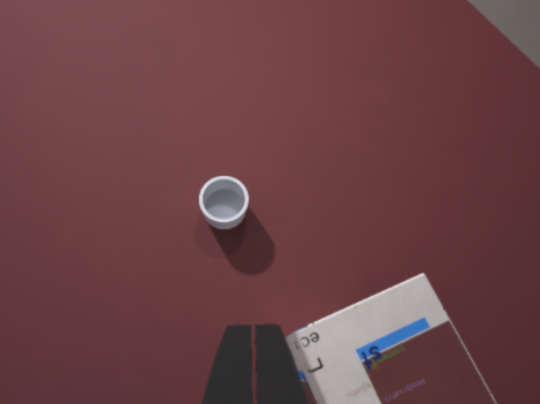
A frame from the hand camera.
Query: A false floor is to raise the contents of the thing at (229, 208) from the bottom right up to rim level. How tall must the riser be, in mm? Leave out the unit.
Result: 18
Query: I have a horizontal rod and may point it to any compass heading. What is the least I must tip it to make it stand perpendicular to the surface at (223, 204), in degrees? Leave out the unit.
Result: 90
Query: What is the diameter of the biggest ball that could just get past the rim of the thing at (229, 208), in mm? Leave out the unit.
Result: 31
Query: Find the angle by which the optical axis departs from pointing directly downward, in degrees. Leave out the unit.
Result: 21
